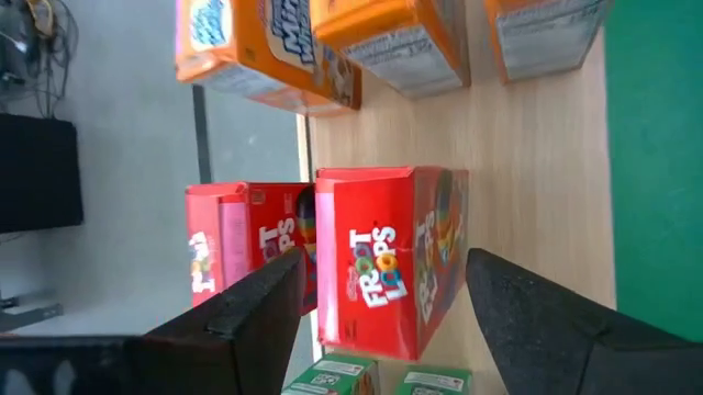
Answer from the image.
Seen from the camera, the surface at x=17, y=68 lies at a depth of 86.8 inches.
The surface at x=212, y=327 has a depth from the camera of 2.4 inches.
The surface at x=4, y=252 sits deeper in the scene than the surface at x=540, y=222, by 85.3 inches.
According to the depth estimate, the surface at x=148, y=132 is 66.1 inches from the camera.
